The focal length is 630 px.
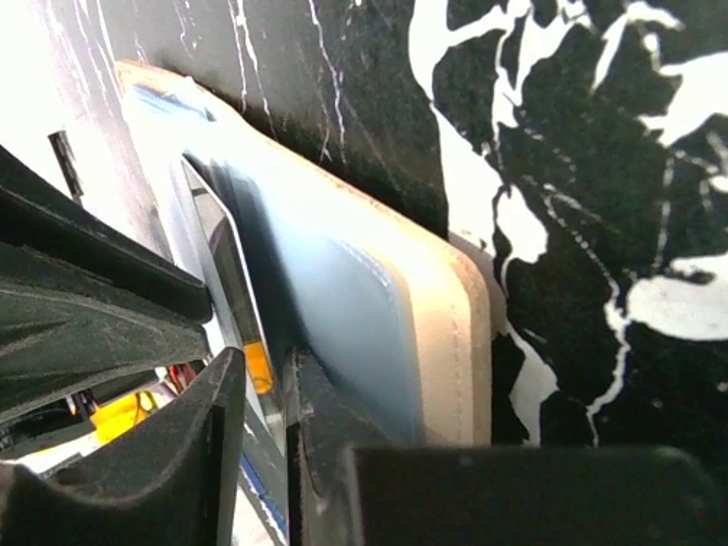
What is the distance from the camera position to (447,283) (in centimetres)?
8.3

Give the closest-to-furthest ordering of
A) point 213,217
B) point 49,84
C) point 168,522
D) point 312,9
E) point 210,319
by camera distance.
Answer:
point 168,522
point 312,9
point 213,217
point 210,319
point 49,84

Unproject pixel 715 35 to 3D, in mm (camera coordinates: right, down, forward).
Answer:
(24, -17, 47)

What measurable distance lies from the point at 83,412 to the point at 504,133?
38.1 cm

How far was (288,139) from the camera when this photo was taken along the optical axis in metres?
0.118

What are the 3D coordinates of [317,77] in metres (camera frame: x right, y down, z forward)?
(-0.008, -0.031, 0.099)

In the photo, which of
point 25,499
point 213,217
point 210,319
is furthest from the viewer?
point 210,319

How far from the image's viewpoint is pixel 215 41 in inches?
5.07

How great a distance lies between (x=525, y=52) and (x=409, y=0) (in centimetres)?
1.8

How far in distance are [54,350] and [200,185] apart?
0.060 m

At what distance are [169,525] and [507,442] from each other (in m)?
0.049

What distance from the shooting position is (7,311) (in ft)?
0.481

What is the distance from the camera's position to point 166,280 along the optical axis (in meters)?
0.174

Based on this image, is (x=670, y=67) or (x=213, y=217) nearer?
(x=670, y=67)

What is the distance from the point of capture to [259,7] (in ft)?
0.349

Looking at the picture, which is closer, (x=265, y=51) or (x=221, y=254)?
(x=265, y=51)

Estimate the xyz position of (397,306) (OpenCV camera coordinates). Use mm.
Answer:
(5, 5, 90)

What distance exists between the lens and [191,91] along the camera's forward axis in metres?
0.148

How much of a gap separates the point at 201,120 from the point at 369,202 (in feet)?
0.219

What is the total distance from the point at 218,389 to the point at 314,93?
0.178ft

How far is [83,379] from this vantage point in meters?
0.166

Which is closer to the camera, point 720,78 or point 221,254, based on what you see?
point 720,78

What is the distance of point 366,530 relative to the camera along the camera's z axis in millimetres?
35
